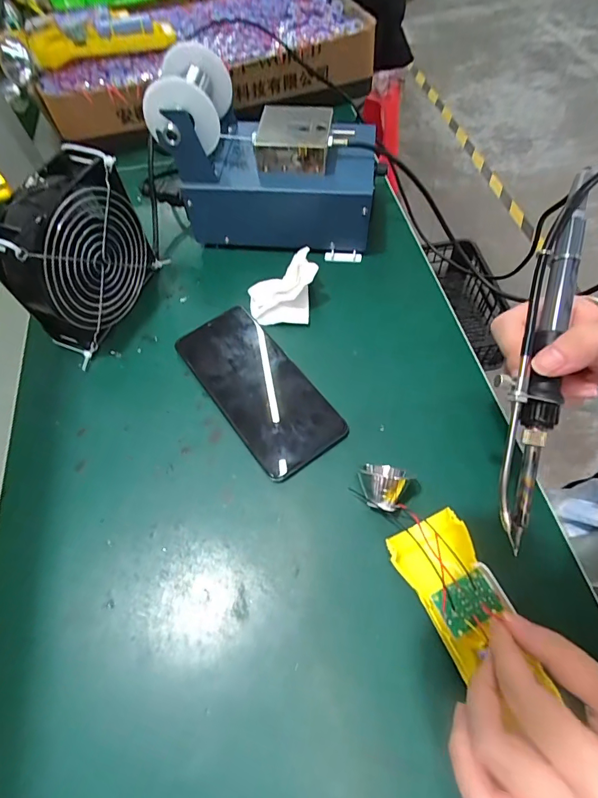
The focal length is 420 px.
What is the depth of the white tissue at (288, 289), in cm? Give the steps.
Edges: (304, 247), (304, 325)
True size across the view ≈ 7.2 cm
Apparent size = 325 - 247 = 78 px
Distance = focal length * true size / apparent size = 420 * 7.2 / 78 = 38.8 cm
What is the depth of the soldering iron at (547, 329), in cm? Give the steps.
Edges: (578, 175), (515, 555)
True size across the view ≈ 21.1 cm
Apparent size = sqrt((578 - 515)^2 + (555 - 175)^2) = 385 px
Distance = focal length * true size / apparent size = 420 * 21.1 / 385 = 23.0 cm
